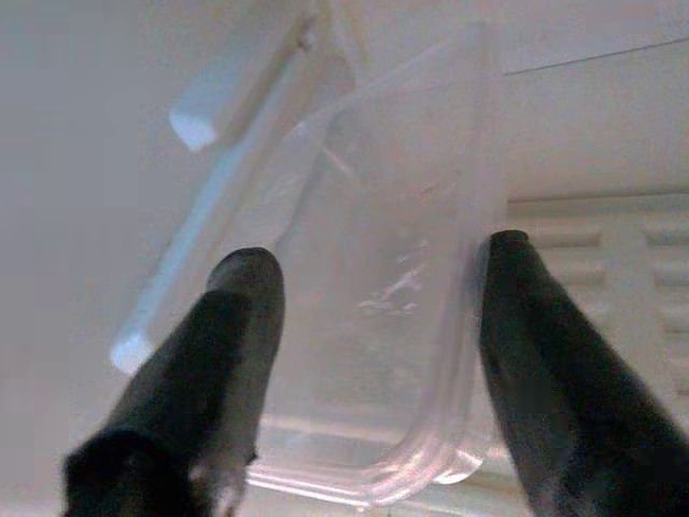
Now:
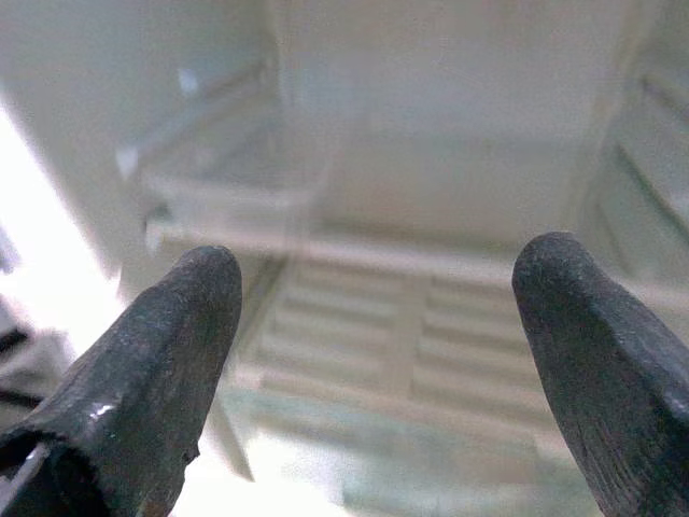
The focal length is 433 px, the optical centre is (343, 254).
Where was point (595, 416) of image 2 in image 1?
on the gripper
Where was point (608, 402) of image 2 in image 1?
on the gripper
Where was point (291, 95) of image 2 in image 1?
[354, 53]
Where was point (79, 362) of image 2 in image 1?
on the gripper
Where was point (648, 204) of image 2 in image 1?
out of view
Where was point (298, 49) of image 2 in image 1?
out of view
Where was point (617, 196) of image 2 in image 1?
out of view
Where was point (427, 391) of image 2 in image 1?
out of view
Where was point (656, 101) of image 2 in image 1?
out of view
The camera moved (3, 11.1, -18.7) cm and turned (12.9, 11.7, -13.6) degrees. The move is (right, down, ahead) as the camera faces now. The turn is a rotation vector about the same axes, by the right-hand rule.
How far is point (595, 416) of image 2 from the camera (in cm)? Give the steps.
Match in image 1: it moves with the camera, so can't triangulate
Estimated depth ~ 7.0 cm
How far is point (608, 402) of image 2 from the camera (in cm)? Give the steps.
Match in image 1: it moves with the camera, so can't triangulate
Estimated depth ~ 6.6 cm
